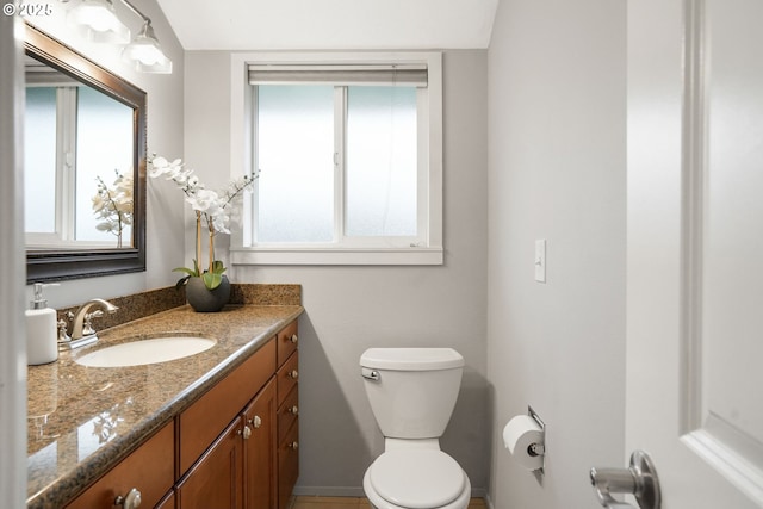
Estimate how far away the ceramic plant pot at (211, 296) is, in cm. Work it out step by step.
Endpoints: (185, 293), (230, 293)
Physical size ≈ 20.0 cm
Size in the image = 230 - 185 = 45 px
Focal length ≈ 410 px
Distance from the camera = focal length * physical size / size in the image = 410 * 20.0 / 45 = 182.2 cm
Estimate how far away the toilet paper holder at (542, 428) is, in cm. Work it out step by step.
Endpoints: (531, 407), (532, 456)
Physical size ≈ 14.6 cm
Size in the image = sqrt((532 - 531)^2 + (456 - 407)^2) = 49 px
Distance from the camera = focal length * physical size / size in the image = 410 * 14.6 / 49 = 122.2 cm
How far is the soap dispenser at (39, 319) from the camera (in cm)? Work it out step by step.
Endpoints: (40, 283), (42, 364)
Physical size ≈ 21.3 cm
Size in the image = sqrt((42 - 40)^2 + (364 - 283)^2) = 81 px
Distance from the camera = focal length * physical size / size in the image = 410 * 21.3 / 81 = 107.8 cm
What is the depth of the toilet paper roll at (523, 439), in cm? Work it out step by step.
Endpoints: (527, 414), (527, 470)
Physical size ≈ 16.6 cm
Size in the image = 470 - 414 = 56 px
Distance from the camera = focal length * physical size / size in the image = 410 * 16.6 / 56 = 121.5 cm
